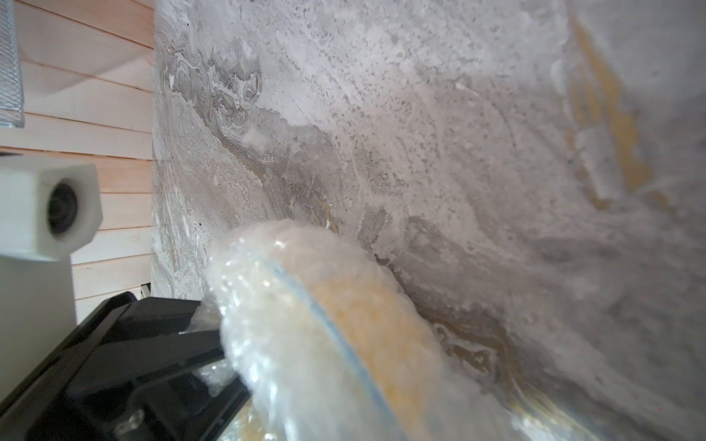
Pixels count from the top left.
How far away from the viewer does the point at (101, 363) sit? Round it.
0.09m
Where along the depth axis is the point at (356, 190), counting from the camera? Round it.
0.13m
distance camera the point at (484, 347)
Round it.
0.09m
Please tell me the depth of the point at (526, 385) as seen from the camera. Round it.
0.08m
